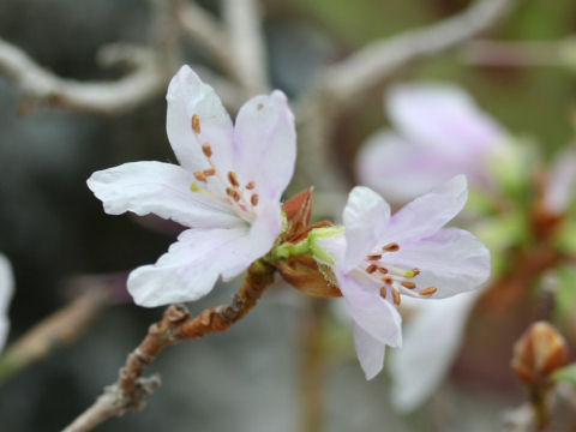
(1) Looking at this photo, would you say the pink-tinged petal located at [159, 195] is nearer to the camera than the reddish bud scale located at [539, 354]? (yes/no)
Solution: yes
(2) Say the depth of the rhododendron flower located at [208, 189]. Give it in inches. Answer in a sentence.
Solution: Relative to the camera, the rhododendron flower located at [208, 189] sits at a depth of 6.5 in.
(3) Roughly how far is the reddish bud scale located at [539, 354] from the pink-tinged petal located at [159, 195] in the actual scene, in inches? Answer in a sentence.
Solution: The reddish bud scale located at [539, 354] and the pink-tinged petal located at [159, 195] are 2.8 in apart.
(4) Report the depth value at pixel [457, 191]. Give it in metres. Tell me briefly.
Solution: The distance from the camera to pixel [457, 191] is 0.156 m.
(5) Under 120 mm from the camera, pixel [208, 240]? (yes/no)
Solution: no
